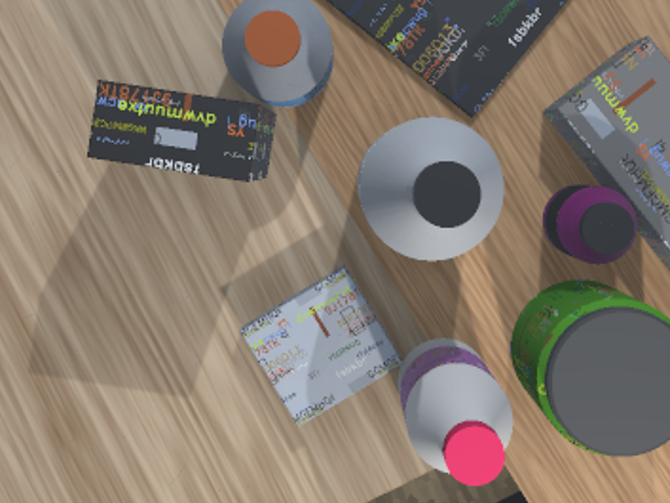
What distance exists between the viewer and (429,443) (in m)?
0.782

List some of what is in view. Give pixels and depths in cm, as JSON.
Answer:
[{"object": "bottle", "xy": [454, 410], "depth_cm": 76.4}]

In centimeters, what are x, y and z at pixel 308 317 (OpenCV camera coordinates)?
(-1.7, 4.3, 92.0)

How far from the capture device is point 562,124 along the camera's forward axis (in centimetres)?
89.6

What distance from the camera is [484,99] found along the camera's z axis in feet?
3.035

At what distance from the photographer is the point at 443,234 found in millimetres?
719

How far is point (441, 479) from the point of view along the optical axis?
1.758 metres

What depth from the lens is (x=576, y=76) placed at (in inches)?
36.78

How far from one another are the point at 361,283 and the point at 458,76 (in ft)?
0.492

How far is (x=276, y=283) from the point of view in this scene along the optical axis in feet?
3.105

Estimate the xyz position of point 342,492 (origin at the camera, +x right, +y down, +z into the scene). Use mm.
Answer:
(5, 160, 955)

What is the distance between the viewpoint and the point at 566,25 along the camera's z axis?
0.932 metres
